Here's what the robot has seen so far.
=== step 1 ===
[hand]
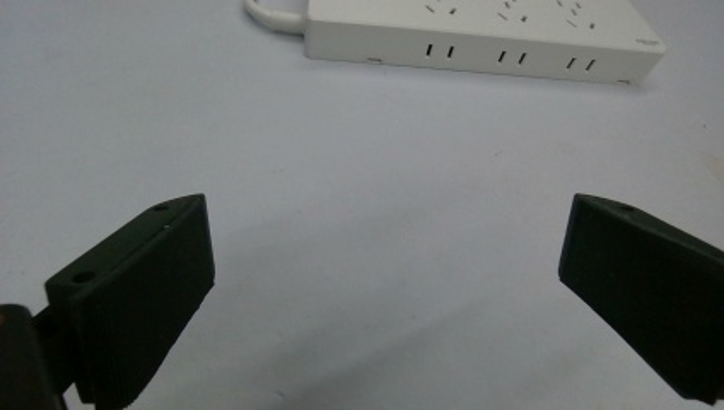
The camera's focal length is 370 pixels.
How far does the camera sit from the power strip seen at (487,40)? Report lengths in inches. 8.2in
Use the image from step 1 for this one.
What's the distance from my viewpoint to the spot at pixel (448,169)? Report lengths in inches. 7.1in
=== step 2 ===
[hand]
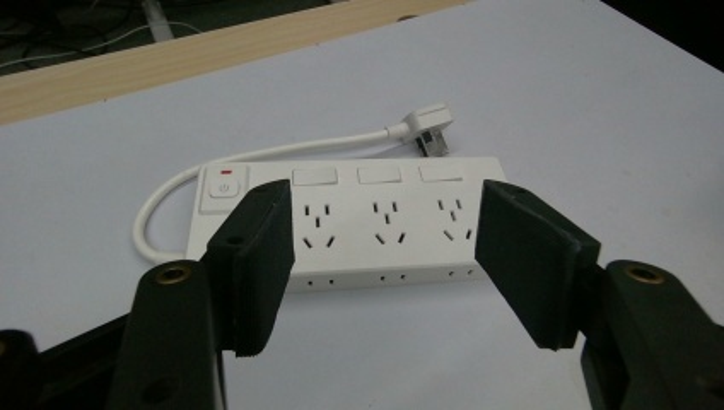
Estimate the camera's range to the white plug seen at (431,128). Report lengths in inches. 11.3in
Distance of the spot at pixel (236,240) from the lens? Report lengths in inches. 3.1in
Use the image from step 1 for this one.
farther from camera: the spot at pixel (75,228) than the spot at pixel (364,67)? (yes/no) No
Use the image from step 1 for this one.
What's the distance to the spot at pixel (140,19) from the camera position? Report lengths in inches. 8.6in
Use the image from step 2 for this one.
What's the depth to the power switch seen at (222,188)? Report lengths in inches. 9.3in
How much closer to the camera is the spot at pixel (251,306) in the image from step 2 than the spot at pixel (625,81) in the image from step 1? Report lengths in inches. 6.2in
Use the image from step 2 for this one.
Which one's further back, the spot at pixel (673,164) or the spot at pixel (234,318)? The spot at pixel (673,164)
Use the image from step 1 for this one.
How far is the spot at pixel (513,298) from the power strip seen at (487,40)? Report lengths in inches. 5.7in
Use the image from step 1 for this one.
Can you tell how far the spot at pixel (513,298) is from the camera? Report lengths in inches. 5.8in
